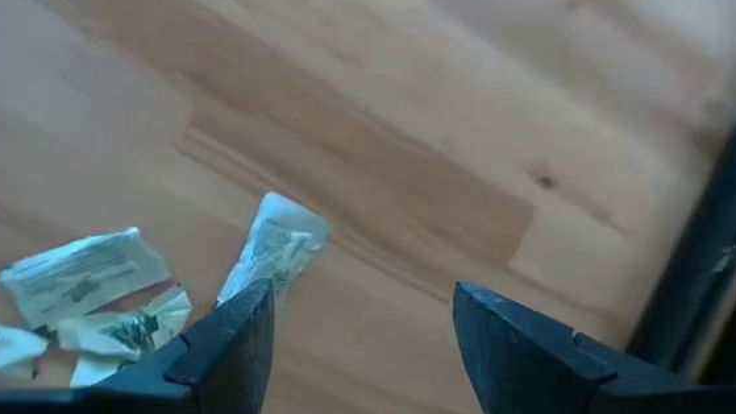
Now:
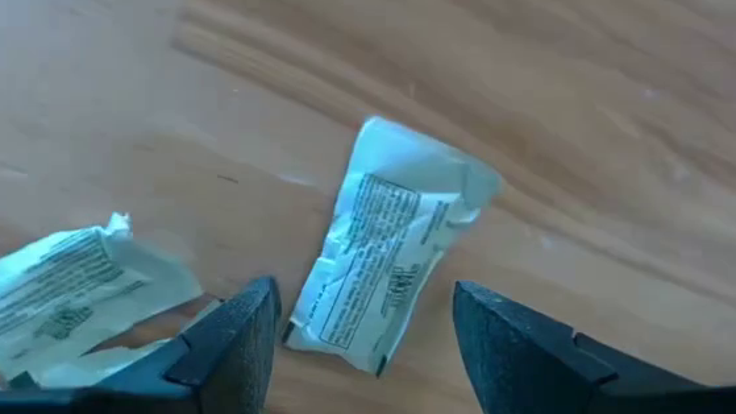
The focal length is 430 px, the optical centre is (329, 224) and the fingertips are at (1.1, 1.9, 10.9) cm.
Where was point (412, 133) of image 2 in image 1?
[290, 201]
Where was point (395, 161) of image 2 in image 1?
[280, 214]
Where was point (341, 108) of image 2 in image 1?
[255, 186]
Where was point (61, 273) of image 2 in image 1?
[91, 257]
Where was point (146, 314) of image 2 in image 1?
[130, 290]
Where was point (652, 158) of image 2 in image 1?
[411, 228]
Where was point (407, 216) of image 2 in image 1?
[284, 242]
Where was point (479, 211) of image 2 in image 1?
[321, 243]
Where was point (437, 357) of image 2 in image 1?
[299, 329]
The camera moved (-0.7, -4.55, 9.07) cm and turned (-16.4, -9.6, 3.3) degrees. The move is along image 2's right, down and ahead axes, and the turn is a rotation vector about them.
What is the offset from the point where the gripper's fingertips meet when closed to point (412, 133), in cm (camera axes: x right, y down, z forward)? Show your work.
Same point in image 1: (290, 201)
Lens distortion: small
Without the rotation = (290, 201) rotated by (16.4, 9.6, -3.3) degrees = (357, 72)
Shift in y = 72 - 133 = -61 px
Pixels from centre = 72 - 224 = -152 px
Depth = (focal length × move down - pixels from centre × move ahead) / shift = (430 × (-4.55) - (-152) × 9.07) / (-61) = (-1956.5 - (-1378.64)) / (-61) = -577.86 / (-61) = 9.5 cm
Right of the camera = (x - centre x) × depth / focal length = (412 - 329) × 9.5 / 430 = 1.8 cm
Down from the camera = (y - centre y) × depth / focal length = (133 - 224) × 9.5 / 430 = -2.0 cm
From the fingertips = (right, down, depth) - fingertips = (1.8, -2.0, 9.5) - (1.1, 1.9, 10.9) = (0.7, -3.9, -1.4) cm
Would the fingertips close on that exact spot? no
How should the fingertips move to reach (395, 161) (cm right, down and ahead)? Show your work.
Same point in image 1: (280, 214)
Lens distortion: small
Without the rotation = (280, 214) rotated by (16.4, 9.6, -3.3) degrees = (348, 88)
Shift in y = 88 - 161 = -73 px
Pixels from centre = 88 - 224 = -136 px
Depth = (focal length × move down - pixels from centre × move ahead) / shift = (430 × (-4.55) - (-136) × 9.07) / (-73) = (-1956.5 - (-1233.52)) / (-73) = -722.98 / (-73) = 9.9 cm
Right of the camera = (x - centre x) × depth / focal length = (395 - 329) × 9.9 / 430 = 1.5 cm
Down from the camera = (y - centre y) × depth / focal length = (161 - 224) × 9.9 / 430 = -1.5 cm
From the fingertips = (right, down, depth) - fingertips = (1.5, -1.5, 9.9) - (1.1, 1.9, 10.9) = (0.4, -3.4, -1.0) cm
Would the fingertips close on that exact spot? no
